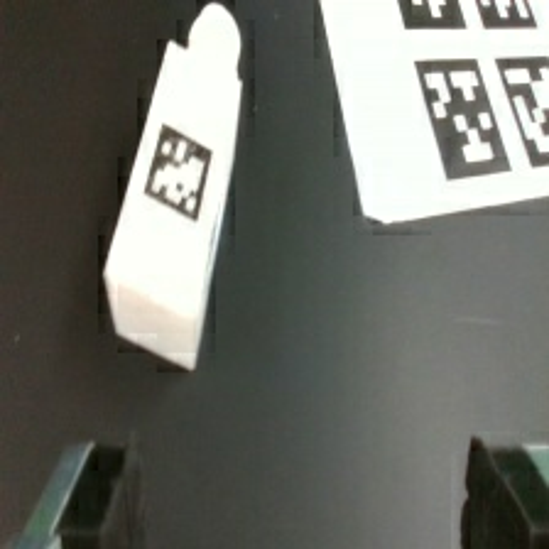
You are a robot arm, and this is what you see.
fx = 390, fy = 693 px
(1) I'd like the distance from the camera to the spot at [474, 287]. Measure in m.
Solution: That's 0.201m.
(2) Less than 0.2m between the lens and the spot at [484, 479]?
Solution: yep
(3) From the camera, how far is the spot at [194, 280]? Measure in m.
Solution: The camera is 0.136m from the spot at [194, 280].
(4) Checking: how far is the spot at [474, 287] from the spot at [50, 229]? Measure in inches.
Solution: Roughly 7.9in.
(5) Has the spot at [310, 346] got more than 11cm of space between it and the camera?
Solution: yep
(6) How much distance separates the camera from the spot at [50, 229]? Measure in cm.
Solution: I'd estimate 16.1cm.
